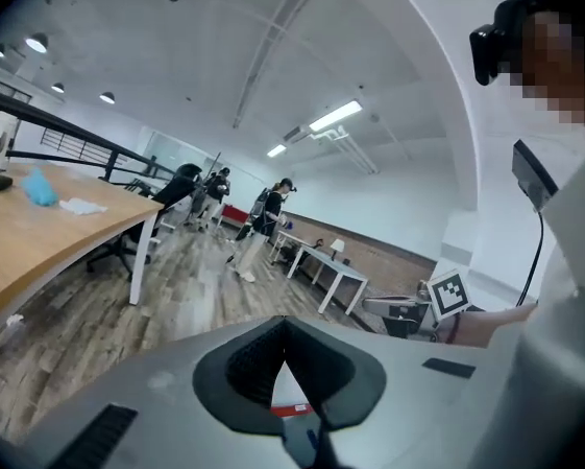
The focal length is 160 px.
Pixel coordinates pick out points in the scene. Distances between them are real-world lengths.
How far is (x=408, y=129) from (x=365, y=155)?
93.4cm

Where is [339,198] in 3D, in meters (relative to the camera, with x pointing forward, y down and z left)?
(3.760, -0.864, -1.142)

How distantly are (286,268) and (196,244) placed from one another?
81.75 inches

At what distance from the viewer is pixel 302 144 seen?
162.42 inches

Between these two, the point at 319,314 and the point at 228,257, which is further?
the point at 228,257

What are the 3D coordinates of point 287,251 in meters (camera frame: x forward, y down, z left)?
(3.599, 0.383, 0.117)

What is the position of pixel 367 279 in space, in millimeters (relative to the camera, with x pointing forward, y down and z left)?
(2555, 764, -1301)

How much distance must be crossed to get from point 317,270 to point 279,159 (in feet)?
13.611

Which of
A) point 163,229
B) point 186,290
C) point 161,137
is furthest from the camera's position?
point 161,137

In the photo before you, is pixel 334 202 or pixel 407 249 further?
pixel 334 202

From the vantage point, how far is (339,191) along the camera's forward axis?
3856 mm

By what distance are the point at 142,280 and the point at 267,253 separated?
3.494 m

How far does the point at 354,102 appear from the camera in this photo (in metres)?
1.794

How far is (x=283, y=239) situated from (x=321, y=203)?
57.41 inches

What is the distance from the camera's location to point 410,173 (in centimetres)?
246.7

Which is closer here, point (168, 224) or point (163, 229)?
point (163, 229)

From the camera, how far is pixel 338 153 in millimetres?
3689

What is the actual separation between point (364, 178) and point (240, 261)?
310.8 cm

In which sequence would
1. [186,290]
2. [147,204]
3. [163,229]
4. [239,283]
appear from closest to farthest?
[147,204], [186,290], [239,283], [163,229]

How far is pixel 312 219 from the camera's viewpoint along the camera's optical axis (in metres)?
4.437

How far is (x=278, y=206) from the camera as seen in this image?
7.050 feet

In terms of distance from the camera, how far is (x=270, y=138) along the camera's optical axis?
185.41 inches

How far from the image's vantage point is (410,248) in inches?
84.01
